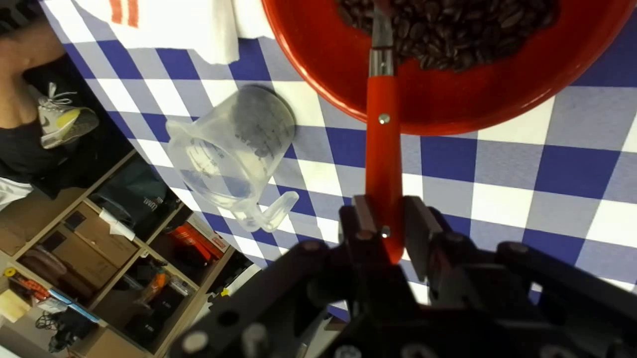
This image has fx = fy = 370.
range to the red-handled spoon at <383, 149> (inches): 6.3
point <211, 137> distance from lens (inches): 10.1
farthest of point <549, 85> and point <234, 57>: point <234, 57>
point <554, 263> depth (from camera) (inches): 4.5
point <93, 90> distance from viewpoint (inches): 16.8
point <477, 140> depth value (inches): 10.3
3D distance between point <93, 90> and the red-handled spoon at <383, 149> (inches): 16.0
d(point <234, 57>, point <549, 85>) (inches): 8.0
